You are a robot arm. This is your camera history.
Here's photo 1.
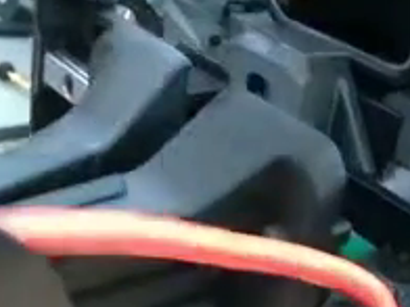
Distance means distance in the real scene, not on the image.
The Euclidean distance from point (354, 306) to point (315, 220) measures 2.1 cm.
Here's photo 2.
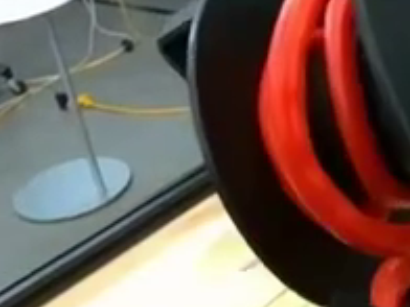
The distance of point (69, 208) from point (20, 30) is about 230.0 cm.
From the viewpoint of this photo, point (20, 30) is 437.8 cm away.
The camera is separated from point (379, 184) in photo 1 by 12.4 cm.
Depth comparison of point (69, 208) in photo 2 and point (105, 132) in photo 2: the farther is point (105, 132) in photo 2.
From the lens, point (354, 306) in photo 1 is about 9.2 cm away.
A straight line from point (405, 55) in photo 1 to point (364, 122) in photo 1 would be 1.6 cm long.
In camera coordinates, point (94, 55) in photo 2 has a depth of 381.1 cm.
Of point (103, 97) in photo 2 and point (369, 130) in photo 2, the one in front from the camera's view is point (369, 130) in photo 2.
